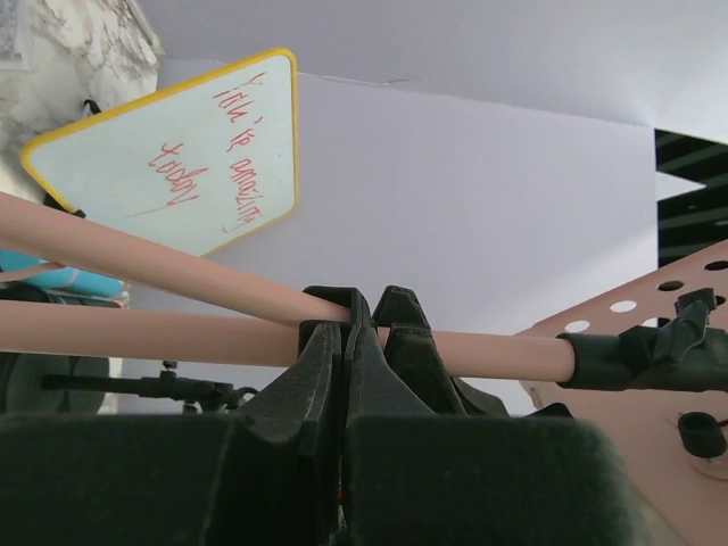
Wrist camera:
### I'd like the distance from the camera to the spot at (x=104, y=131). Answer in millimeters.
Approx. 411 mm

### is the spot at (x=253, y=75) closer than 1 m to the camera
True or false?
True

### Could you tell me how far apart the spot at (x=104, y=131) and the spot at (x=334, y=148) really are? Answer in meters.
Approx. 0.442 m

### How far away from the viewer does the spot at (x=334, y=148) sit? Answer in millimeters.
Approx. 800 mm

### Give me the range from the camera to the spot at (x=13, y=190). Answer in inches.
Approx. 16.2 in

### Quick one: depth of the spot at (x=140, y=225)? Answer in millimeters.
Approx. 562 mm

